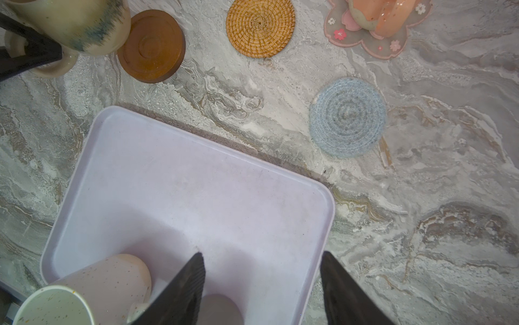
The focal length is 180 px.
### From the camera's perspective, is 'to the right of the wood disc near (152, 52)' a wrong description of where the blue disc near (348, 107) is?
no

### From the viewpoint of someone facing the lens, which side is the blue disc near (348, 107) on when compared to the wood disc near (152, 52), left or right?
left

### To drag a selection box from the center of the wood disc near (152, 52) to the center of the blue disc near (348, 107) in top-origin pixel coordinates, would the y displacement be positive or negative?
positive

